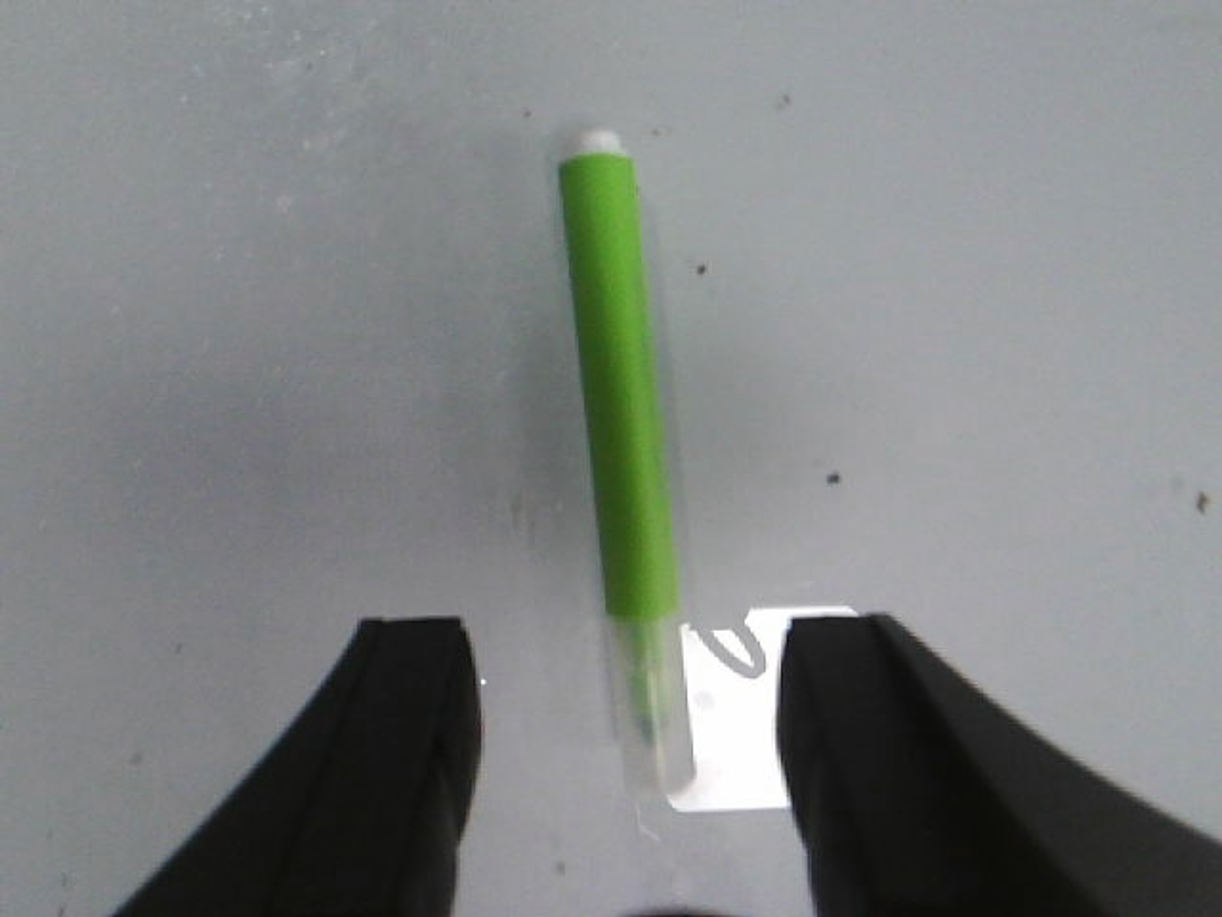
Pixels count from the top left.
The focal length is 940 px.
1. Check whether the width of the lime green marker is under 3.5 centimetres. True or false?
True.
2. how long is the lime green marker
13.8 centimetres.
